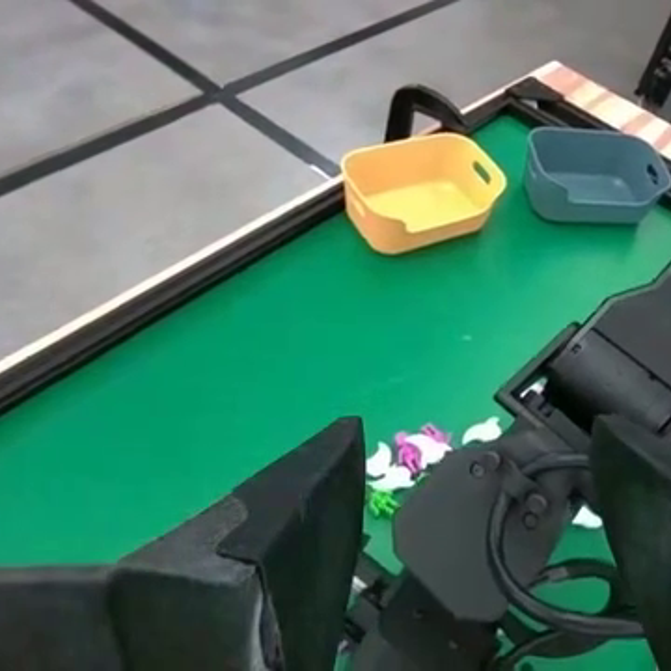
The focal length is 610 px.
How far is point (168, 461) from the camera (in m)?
0.448
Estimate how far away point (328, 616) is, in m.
0.081
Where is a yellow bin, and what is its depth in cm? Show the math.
Position in the image: (424, 183)
Edges: (347, 209), (500, 171)
Span in the image = √((500 − 347)² + (209 − 171)²) = 158 px
True span ≈ 16.9 cm
Depth = focal length × true span / span in the image = 610 × 16.9 / 158 = 65.2 cm
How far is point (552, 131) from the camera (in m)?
0.692
